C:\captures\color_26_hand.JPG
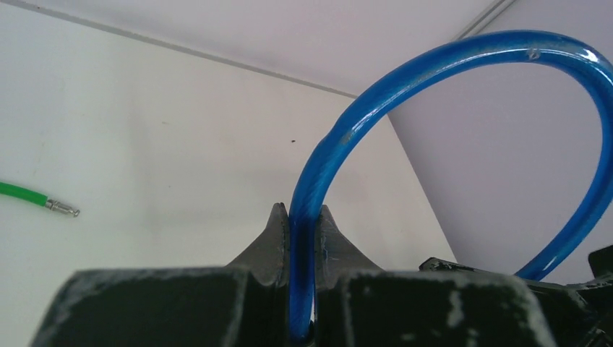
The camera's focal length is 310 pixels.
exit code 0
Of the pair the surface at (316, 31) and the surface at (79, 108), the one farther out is the surface at (316, 31).
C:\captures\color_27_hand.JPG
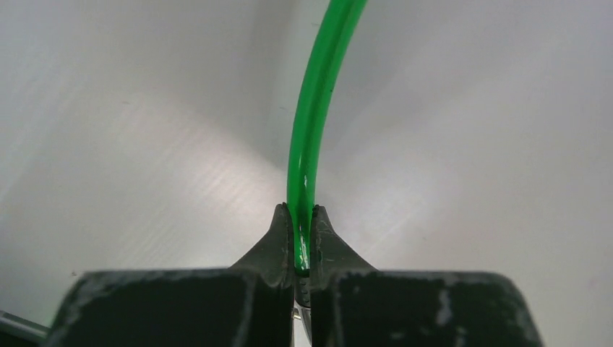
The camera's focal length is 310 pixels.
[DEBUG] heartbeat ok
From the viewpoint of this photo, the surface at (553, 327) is 26.0 centimetres away.
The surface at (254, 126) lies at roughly 15.6 centimetres from the camera.
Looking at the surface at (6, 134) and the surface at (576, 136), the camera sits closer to the surface at (6, 134).
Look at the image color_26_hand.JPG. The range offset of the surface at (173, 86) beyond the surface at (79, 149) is 14.2 centimetres.
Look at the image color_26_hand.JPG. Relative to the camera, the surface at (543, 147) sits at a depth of 68.4 centimetres.
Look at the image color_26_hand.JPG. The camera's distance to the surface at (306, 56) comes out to 73.4 centimetres.
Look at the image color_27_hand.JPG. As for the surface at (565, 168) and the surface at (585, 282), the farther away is the surface at (585, 282).
